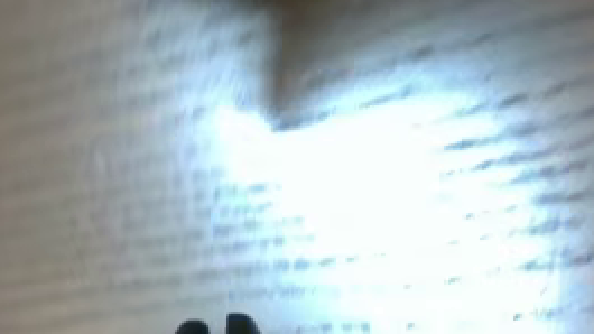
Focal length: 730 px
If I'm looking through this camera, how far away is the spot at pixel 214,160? 12.4 cm from the camera.
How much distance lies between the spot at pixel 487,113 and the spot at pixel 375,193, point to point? Just about 2.3 cm.
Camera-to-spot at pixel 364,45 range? Its depth is about 11.1 cm.
